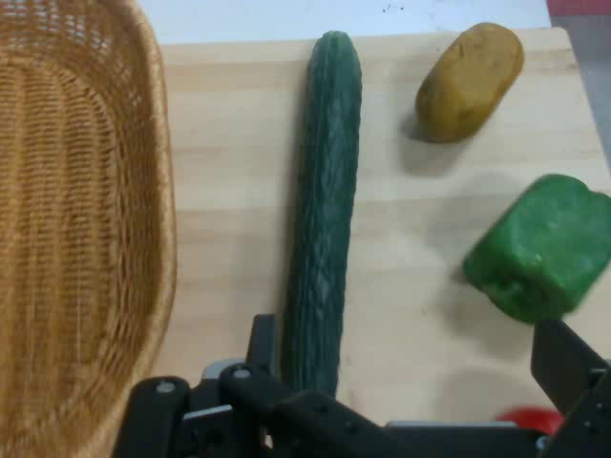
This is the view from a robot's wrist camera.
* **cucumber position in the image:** 325,210
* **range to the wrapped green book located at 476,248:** no wrapped green book visible
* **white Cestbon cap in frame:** N
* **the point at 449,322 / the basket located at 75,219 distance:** 248 millimetres
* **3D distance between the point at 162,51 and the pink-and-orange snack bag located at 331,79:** not found
